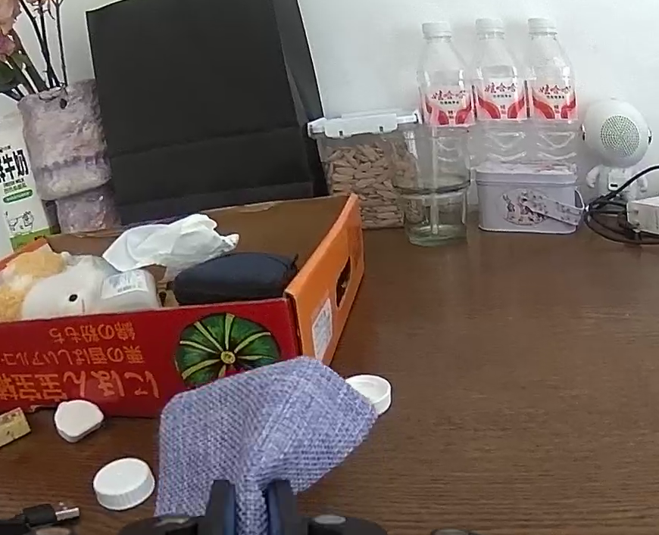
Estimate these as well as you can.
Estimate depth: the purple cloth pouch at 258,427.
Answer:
15.5 centimeters
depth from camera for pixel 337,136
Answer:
59.7 centimeters
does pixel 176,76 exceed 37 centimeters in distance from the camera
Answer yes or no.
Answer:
Yes
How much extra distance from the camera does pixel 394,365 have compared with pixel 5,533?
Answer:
16.9 centimeters
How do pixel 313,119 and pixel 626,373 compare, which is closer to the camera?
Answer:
Pixel 626,373
